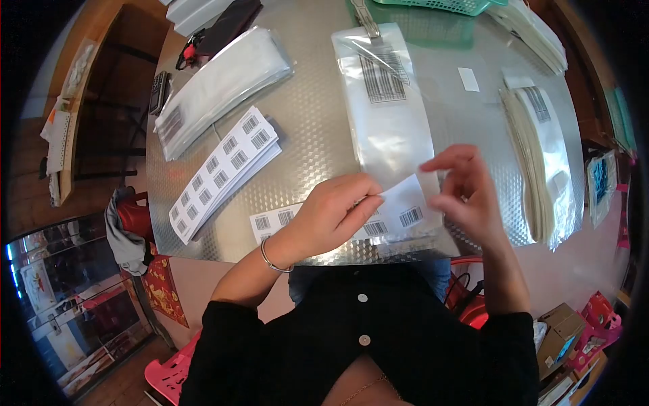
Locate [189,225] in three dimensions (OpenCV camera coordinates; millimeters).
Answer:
(-245, 25, 318)

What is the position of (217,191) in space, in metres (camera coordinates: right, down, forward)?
(-0.170, -0.030, 0.297)

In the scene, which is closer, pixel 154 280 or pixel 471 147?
pixel 471 147

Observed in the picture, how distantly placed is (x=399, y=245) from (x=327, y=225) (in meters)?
0.144

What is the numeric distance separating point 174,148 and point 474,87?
538 mm

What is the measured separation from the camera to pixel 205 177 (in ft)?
0.964

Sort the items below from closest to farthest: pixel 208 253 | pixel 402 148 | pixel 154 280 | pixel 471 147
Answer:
pixel 471 147, pixel 402 148, pixel 154 280, pixel 208 253

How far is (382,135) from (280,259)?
0.206 meters

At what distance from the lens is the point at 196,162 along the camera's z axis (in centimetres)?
33.4

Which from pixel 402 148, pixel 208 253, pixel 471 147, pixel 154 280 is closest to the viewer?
pixel 471 147

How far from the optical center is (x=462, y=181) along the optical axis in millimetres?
203

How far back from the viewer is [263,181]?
1048 mm

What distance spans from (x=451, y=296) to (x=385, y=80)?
0.610 meters

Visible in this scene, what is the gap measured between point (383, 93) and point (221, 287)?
0.374 meters

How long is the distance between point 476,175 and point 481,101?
192mm

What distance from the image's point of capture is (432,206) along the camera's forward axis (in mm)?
182

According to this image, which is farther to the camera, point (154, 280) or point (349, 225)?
point (154, 280)

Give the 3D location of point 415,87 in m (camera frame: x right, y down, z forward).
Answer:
(0.128, -0.176, 0.238)

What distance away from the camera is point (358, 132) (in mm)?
266

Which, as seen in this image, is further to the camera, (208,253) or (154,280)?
(208,253)

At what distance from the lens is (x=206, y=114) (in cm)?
27.8

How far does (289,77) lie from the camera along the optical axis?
0.285 metres

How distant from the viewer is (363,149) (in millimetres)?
270
